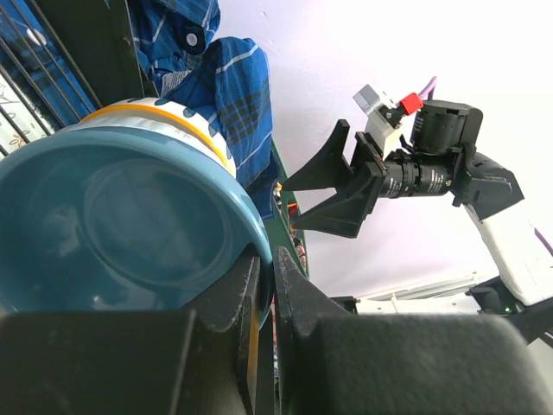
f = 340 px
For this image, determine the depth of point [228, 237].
6.3 in.
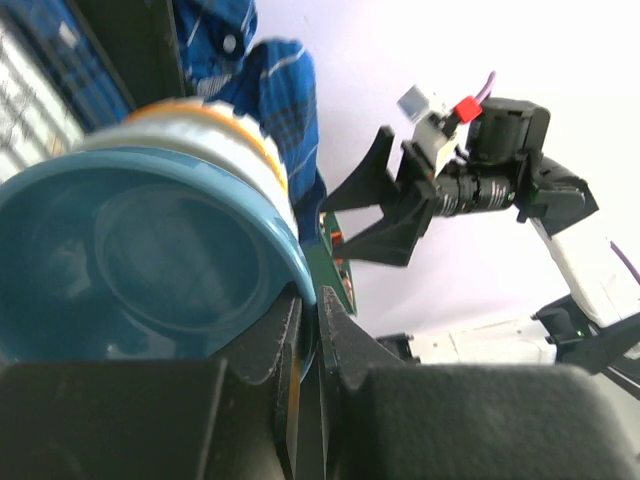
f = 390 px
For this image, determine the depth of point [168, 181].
5.6 in.
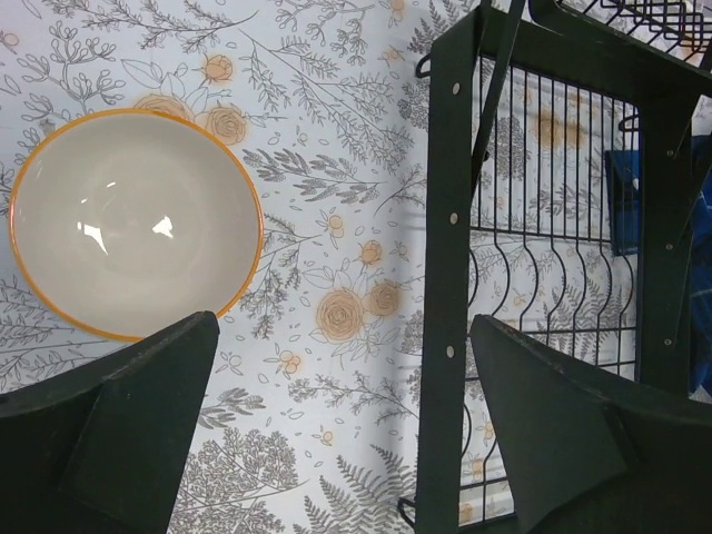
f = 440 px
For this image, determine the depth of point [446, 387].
12.2 in.
